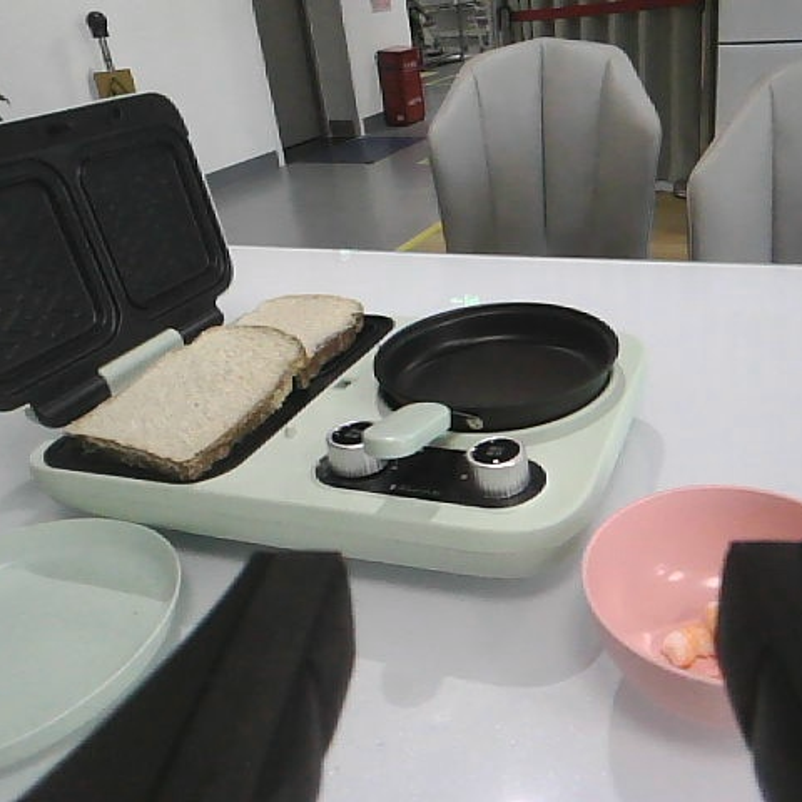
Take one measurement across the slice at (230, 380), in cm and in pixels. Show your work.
Real size: about 13.2 cm
Endpoints: (121, 460), (291, 336)
Size in pixels = sqrt((291 - 121)^2 + (460 - 336)^2) = 210 px
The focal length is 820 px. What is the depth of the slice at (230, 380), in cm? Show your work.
Depth = focal length * real size / size in pixels = 820 * 13.2 / 210 = 51.5 cm
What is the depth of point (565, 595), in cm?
44.1
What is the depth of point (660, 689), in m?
0.331
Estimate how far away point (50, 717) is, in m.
0.389
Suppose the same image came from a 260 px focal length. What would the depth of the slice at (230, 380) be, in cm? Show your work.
Depth = focal length * real size / size in pixels = 260 * 13.2 / 210 = 16.3 cm
